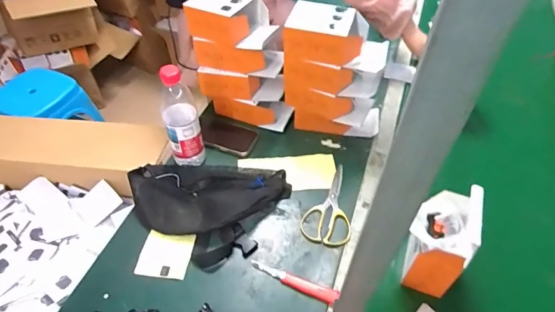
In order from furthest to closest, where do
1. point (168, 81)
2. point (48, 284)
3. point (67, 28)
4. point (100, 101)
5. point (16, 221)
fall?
point (100, 101), point (67, 28), point (16, 221), point (48, 284), point (168, 81)

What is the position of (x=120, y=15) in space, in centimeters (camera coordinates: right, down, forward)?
(-89.0, -79.6, 209.4)

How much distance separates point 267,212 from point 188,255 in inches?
6.43

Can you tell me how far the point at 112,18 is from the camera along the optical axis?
2.114m

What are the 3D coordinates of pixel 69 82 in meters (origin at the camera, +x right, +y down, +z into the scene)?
(-0.832, -0.293, 1.473)

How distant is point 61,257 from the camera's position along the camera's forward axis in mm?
794

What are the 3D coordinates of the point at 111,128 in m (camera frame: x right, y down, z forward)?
(-0.436, -0.071, 0.970)

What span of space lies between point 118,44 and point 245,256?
1669 millimetres

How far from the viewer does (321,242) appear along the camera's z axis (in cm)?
65.4

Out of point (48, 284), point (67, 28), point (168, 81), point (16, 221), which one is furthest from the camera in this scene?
point (67, 28)

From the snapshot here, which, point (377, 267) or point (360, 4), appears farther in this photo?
point (360, 4)

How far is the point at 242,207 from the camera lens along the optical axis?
661 mm

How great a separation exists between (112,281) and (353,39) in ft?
1.901

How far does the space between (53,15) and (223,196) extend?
1392 mm

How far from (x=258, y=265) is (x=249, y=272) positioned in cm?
1.9

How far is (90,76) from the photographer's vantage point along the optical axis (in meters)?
1.944

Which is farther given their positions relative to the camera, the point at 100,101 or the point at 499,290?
the point at 100,101

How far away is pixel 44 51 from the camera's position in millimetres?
1739

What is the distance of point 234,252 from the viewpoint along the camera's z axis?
2.101 ft

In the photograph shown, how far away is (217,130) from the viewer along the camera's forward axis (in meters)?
0.965

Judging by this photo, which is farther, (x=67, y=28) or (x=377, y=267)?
(x=67, y=28)

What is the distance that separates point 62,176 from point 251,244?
0.525m

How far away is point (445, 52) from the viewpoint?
0.163m
